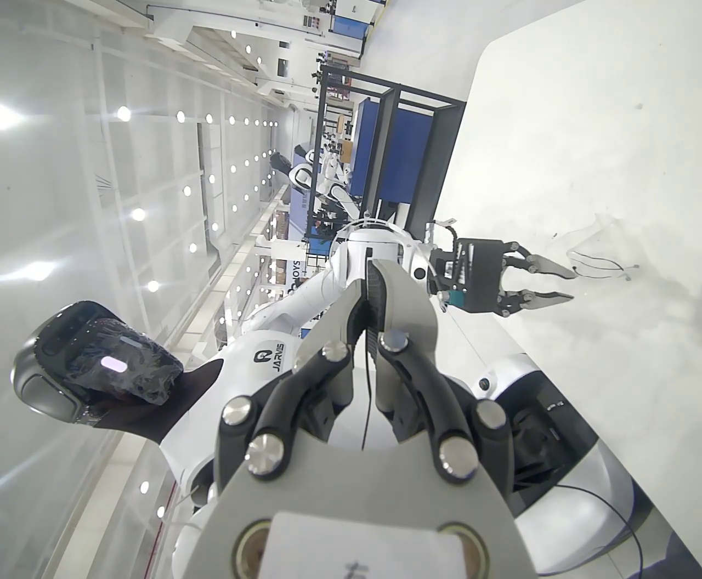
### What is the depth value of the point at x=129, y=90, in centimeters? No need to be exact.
Approx. 300 cm.

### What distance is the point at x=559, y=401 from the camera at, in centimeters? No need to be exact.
Approx. 79 cm.

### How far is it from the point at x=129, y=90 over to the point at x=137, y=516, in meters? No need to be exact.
Approx. 5.27 m.

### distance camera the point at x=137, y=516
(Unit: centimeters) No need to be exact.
Approx. 300 cm.

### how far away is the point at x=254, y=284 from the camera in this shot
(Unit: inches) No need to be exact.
Approx. 206 in.

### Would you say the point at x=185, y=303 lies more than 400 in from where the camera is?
No.

